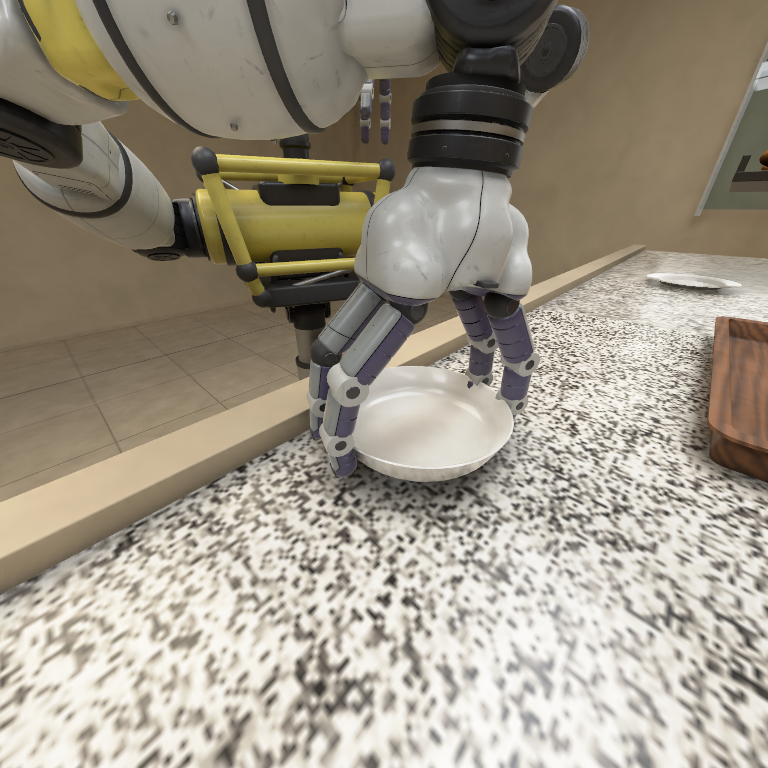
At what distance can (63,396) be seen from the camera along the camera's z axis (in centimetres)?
232.0

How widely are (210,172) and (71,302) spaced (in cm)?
384.7

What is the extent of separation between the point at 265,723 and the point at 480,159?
0.355 meters

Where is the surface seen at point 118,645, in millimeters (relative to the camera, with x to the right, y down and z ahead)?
(-169, 166, 202)

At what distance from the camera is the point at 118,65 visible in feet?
0.710

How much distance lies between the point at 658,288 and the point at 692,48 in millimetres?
3086

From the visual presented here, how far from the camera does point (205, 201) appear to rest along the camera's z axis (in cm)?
75.1

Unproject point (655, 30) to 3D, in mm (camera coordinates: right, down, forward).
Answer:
(2216, -2885, 2594)

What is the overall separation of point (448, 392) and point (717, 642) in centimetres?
30.2

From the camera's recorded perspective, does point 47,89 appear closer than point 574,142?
Yes

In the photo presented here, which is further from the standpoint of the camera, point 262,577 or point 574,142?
point 574,142

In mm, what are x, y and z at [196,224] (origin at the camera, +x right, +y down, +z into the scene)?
(-452, -385, 767)

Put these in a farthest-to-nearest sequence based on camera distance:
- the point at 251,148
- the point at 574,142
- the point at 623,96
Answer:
the point at 251,148, the point at 574,142, the point at 623,96

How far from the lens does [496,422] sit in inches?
14.16

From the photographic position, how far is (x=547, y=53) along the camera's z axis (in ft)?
2.020

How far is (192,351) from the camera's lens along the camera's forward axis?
9.986ft

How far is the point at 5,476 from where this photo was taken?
1.633m

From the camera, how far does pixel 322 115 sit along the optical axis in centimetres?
23.7

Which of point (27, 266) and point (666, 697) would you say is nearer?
point (666, 697)

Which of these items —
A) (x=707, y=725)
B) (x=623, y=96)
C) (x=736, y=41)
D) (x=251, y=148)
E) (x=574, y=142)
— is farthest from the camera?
(x=251, y=148)

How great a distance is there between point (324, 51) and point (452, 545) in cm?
35.9

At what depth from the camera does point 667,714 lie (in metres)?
0.175

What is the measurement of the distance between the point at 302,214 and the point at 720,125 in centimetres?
373.8
